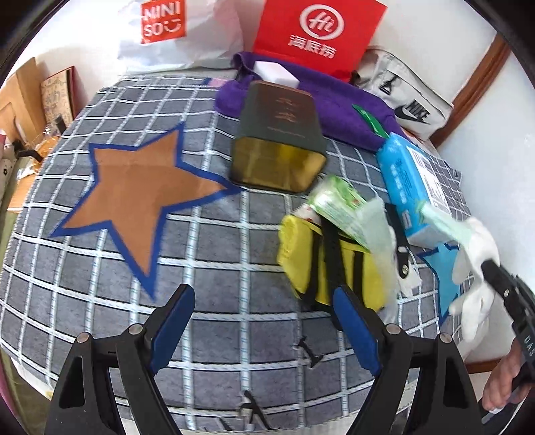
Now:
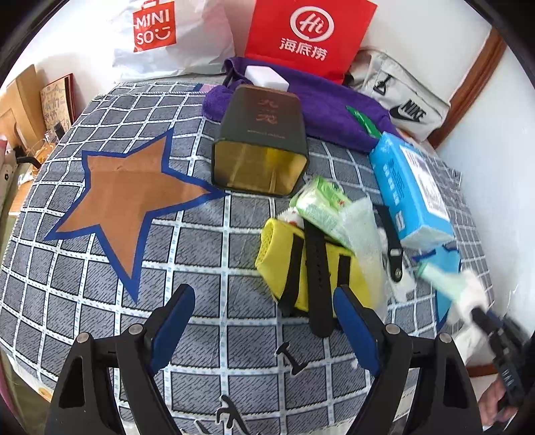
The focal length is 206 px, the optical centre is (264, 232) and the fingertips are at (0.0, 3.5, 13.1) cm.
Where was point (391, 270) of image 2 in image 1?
[399, 267]
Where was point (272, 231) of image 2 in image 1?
[292, 228]
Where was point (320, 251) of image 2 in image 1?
[336, 247]
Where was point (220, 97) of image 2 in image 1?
[233, 93]
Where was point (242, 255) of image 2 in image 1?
[262, 251]
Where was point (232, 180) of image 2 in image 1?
[248, 176]
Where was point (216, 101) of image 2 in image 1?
[229, 97]
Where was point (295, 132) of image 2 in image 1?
[313, 130]
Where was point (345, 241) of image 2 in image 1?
[359, 238]
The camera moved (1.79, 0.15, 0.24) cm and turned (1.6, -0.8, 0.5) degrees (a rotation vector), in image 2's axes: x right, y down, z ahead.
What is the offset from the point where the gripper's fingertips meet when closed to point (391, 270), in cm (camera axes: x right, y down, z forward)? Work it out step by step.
Match in image 1: (399, 267)
Lens distortion: too large to triangulate
Depth by eye ≈ 18.4 cm
Right of the camera ≈ 13.4 cm
Down from the camera ≈ 4.0 cm
From the fingertips = (right, down, depth) - fingertips = (13.4, 4.0, 18.4) - (0.0, 3.5, 13.1) = (13.4, 0.5, 5.3) cm
Between the fingers? no
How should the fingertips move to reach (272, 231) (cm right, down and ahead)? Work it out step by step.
Match in image 1: (292, 228)
Lens distortion: small
With the camera's turn undone = (292, 228) rotated by (-1.6, 0.8, -0.5) degrees = (295, 233)
Disparity in x = 295 - 272 = 23 px
Pixels from centre = 295 - 264 = 31 px
Depth = (focal length * move right - pixels from centre * move ahead) / disparity = (206 * 1.79 - 31 * 0.24) / 23 = (368.74 - 7.44) / 23 = 361.3 / 23 = 15.7 cm
Right of the camera = (x - centre x) * depth / focal length = (272 - 264) * 15.7 / 206 = 0.6 cm
Down from the camera = (y - centre y) * depth / focal length = (231 - 232) * 15.7 / 206 = -0.1 cm
From the fingertips = (right, down, depth) - fingertips = (0.6, -0.1, 15.7) - (0.0, 3.5, 13.1) = (0.6, -3.6, 2.6) cm
Between the fingers? no
